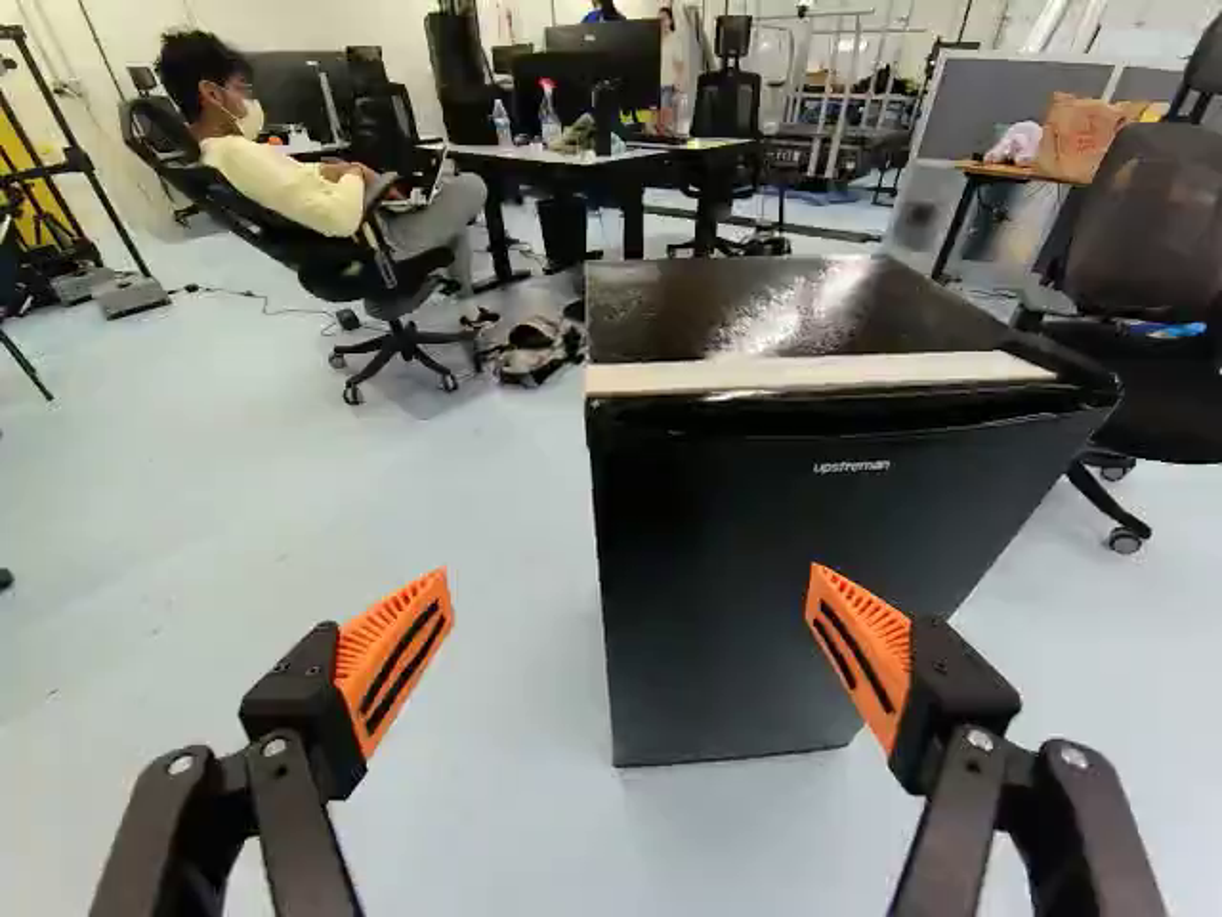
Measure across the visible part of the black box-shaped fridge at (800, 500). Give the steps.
Physical span ≈ 45.7 cm
Opposite edges: (595, 517), (1054, 481)
Apparent span = √((1054 − 595)² + (517 − 481)²) = 460 px
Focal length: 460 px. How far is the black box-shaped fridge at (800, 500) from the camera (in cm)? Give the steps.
Depth = focal length × physical span / apparent span = 460 × 45.7 / 460 = 45.7 cm
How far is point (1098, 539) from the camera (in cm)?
131.0
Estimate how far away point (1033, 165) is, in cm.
220.4
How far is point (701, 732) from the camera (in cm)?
77.4
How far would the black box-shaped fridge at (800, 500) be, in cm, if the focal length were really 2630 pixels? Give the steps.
Depth = focal length × physical span / apparent span = 2630 × 45.7 / 460 = 261.3 cm
